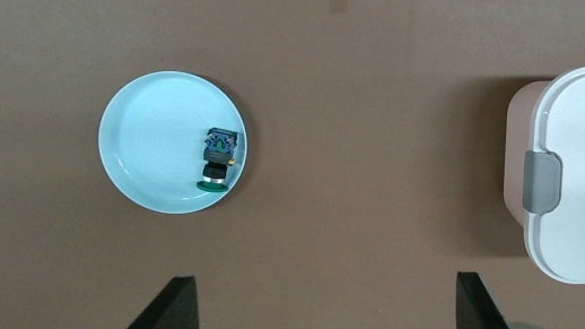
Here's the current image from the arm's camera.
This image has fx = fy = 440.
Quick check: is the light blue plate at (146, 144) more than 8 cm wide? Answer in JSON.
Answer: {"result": true}
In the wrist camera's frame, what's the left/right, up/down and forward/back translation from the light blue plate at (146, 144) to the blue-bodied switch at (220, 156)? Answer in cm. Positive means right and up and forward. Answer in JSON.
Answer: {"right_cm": 10.4, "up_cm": -1.4, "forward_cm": -1.9}
